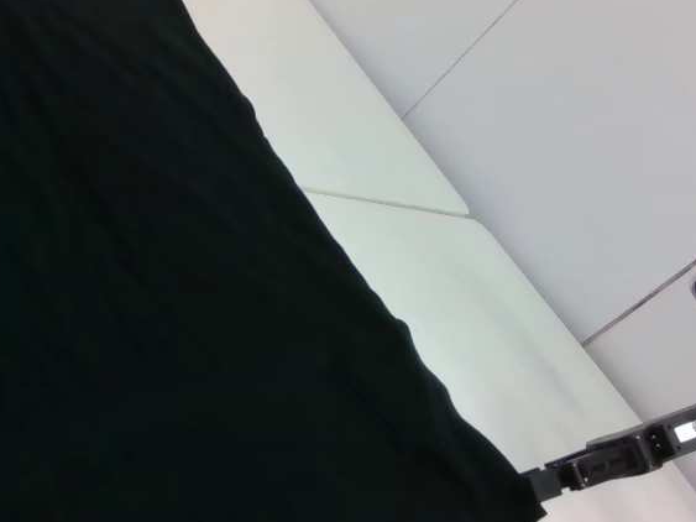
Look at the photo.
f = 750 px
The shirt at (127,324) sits 14 inches from the camera.
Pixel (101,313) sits 14 inches from the camera.
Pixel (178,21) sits 26 inches from the camera.
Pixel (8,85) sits 17 inches from the camera.
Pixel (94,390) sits 12 inches from the camera.
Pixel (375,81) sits 40 inches from the camera.
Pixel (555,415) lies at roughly 26 inches from the camera.
